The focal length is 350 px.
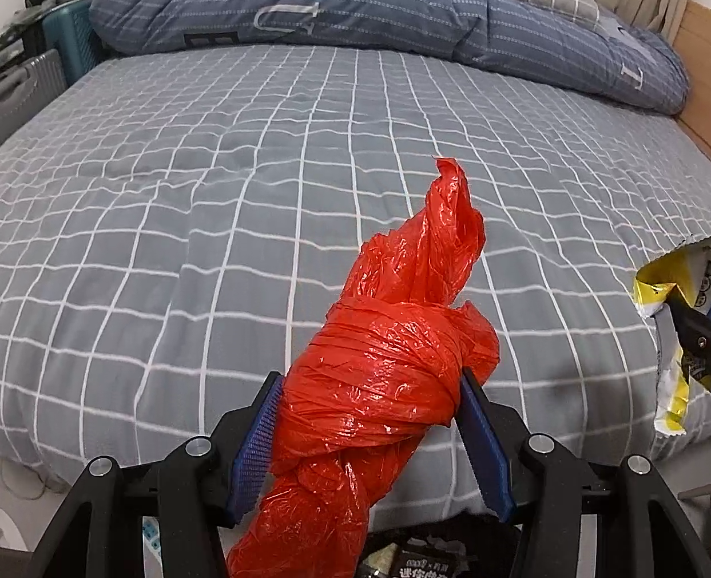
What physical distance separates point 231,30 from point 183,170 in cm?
61.6

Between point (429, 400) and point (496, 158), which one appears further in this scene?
point (496, 158)

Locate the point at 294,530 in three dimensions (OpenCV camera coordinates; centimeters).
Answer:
(-1.9, 7.0, 8.4)

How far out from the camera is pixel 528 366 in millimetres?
200

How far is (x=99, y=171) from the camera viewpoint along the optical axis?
31.0 cm

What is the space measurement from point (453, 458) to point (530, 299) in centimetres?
12.9

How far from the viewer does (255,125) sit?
0.379m

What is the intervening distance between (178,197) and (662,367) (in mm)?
363

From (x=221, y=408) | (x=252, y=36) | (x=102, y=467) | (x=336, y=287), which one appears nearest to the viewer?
(x=102, y=467)

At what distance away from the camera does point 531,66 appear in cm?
66.5

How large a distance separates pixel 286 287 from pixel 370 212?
0.107m

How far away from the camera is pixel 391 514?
172 mm

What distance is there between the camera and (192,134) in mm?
360

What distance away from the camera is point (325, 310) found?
0.719 feet

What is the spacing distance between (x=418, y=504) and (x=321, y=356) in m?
0.136

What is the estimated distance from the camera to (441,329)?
101mm

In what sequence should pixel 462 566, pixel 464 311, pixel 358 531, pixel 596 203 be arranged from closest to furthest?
pixel 358 531 → pixel 464 311 → pixel 596 203 → pixel 462 566

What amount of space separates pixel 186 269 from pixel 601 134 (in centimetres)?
74.6

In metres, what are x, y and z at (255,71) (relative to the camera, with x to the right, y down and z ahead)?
(-0.188, -0.400, 0.543)

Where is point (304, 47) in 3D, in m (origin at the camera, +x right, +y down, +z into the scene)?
(-0.124, -0.561, 0.673)

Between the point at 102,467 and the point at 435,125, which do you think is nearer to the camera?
the point at 102,467

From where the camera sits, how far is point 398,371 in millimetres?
93

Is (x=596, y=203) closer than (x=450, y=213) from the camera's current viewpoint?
No
